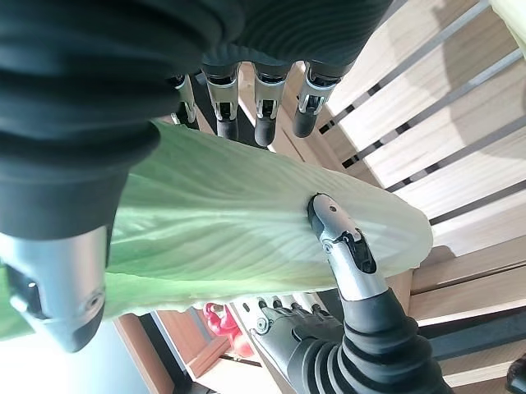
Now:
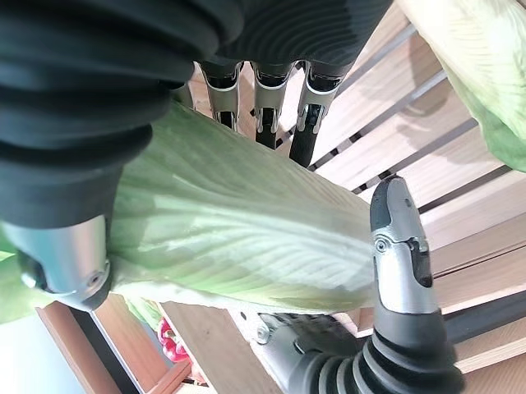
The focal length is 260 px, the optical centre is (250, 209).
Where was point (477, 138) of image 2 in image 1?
out of view
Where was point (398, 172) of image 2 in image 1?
[447, 167]
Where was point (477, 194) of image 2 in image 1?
out of view
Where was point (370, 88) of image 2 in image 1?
[422, 76]
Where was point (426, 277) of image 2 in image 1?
moved
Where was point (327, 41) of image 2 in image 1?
on the gripper
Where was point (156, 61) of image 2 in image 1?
on the gripper
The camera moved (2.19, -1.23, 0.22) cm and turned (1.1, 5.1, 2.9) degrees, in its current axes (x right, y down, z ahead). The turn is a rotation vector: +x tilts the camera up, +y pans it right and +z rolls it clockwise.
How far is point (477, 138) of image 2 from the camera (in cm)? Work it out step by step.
Match in image 1: out of view, so can't triangulate
Depth by eye ≈ 38.1 cm
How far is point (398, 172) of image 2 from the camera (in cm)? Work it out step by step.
Match in image 1: (447, 167)
Lens distortion: small
Without the rotation = (447, 167) rotated by (-1.1, -5.1, -2.9) degrees = (410, 166)
Shift in x = 410 − 398 = 12 px
Pixels from centre = 410 − 250 = 160 px
Depth = (focal length × move right − pixels from centre × move ahead) / shift = (260 × 2.19 − 160 × 0.22) / 12 = (569.4 − 35.2) / 12 = 534.2 / 12 = 44.5 cm
